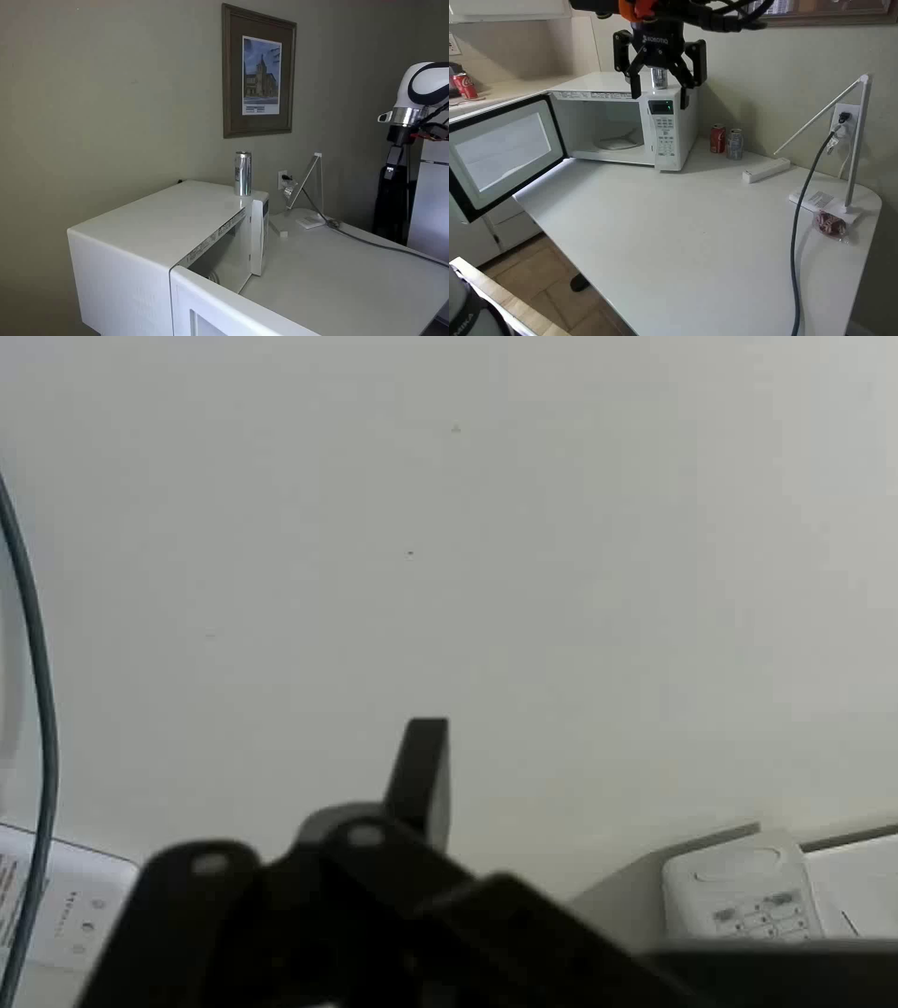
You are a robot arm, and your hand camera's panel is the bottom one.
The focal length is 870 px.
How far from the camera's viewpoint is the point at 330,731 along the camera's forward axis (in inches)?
24.01

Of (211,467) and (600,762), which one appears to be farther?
(600,762)

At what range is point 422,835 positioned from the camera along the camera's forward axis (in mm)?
128

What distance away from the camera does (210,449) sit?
0.514 m

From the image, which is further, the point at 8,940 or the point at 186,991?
the point at 8,940

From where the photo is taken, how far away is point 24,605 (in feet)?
1.796

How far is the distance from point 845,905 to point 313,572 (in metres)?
0.443

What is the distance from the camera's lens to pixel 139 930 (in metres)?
0.099

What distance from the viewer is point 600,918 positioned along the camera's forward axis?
708 mm

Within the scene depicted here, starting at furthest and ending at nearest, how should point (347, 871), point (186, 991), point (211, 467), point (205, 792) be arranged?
1. point (205, 792)
2. point (211, 467)
3. point (347, 871)
4. point (186, 991)

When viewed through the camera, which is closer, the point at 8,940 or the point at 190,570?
the point at 190,570

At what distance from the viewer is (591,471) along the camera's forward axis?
0.529 metres

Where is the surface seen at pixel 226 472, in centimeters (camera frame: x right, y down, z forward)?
(-13.1, -11.9, 52.1)

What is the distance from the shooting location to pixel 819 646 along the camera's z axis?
1.953ft

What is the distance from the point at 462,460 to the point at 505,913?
0.457 metres

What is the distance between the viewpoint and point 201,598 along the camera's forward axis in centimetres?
55.8

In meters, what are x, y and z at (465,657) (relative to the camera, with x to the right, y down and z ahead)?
(0.012, -0.010, 0.587)

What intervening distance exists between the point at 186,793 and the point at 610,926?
1.156ft

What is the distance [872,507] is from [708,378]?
14.7cm

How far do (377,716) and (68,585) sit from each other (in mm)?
209

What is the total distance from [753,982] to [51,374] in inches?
20.17

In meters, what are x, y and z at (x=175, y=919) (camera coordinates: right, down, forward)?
(-0.030, 0.028, 0.100)

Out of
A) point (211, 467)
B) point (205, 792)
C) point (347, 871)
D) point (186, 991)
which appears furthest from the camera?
point (205, 792)
